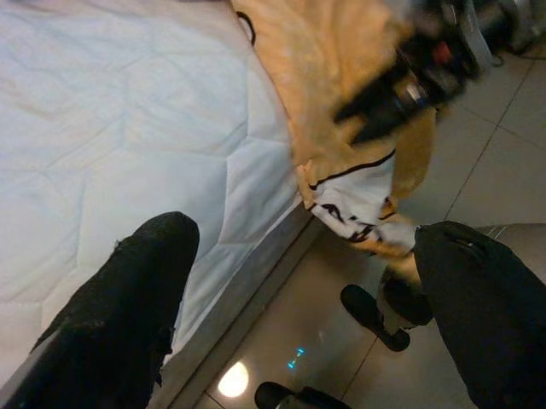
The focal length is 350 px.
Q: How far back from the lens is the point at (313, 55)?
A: 357 millimetres from the camera.
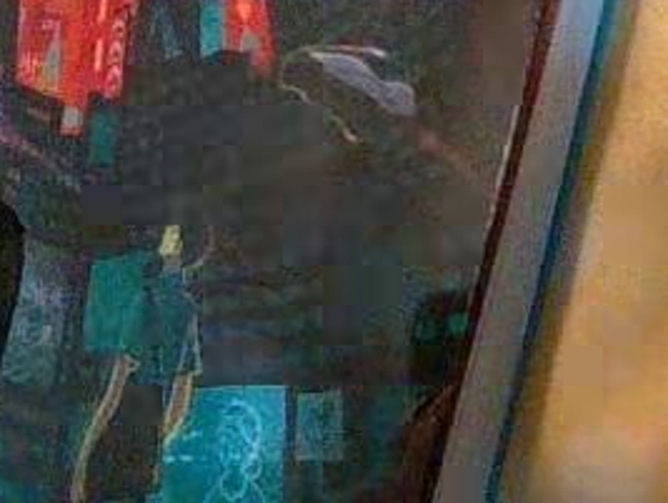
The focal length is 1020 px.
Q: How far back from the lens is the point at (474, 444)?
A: 115 millimetres from the camera.
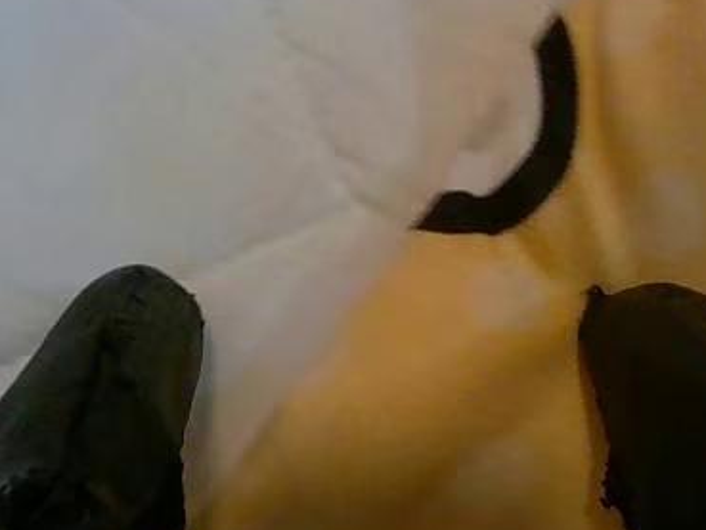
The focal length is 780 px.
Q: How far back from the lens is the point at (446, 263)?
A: 113 millimetres from the camera.
